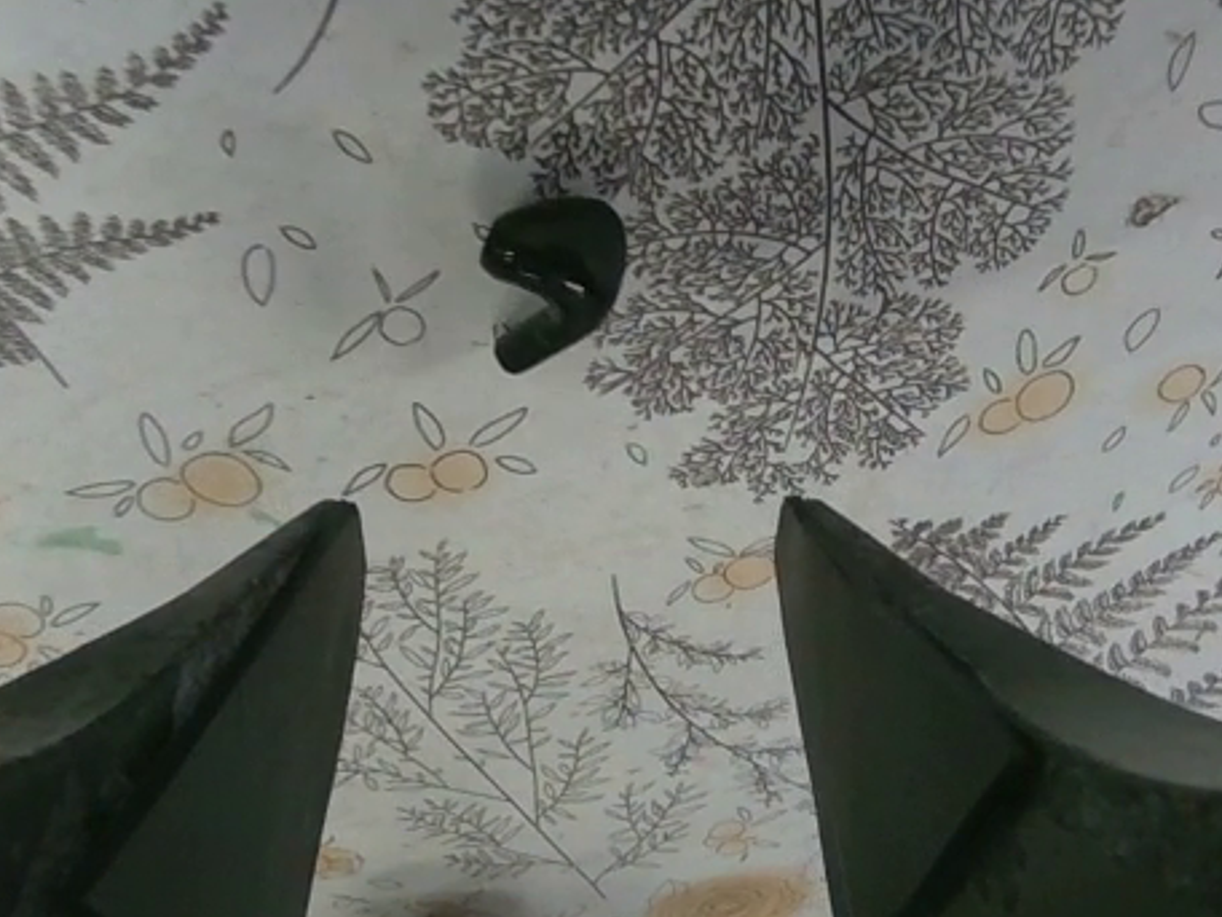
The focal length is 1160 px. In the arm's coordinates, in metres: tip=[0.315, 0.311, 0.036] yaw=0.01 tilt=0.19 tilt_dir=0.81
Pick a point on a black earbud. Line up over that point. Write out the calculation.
Black earbud: pixel (558, 239)
Spot straight below the gripper: (543, 370)
Gap right in the picture ~ 0.002 m
Gap up in the picture ~ 0.025 m
Picture right, in the arm's axes = (cos(yaw), sin(yaw)) = (cos(0.01), sin(0.01)) = (1.000, 0.010)
Picture up, in the arm's axes = (-sin(yaw), cos(yaw)) = (-0.010, 1.000)
Move = gap right * picture right + gap up * picture up = 0.002 * (1.000, 0.010) + 0.025 * (-0.010, 1.000) = (0.002, 0.025) m
Target = tip + move = (0.315, 0.311) + (0.002, 0.025) = (0.317, 0.336) m
Length of the move = sqrt(0.002**2 + 0.025**2) = 0.025 m
Lined up before moving (within 0.02 m)? 0.025 >= 0.02, so no
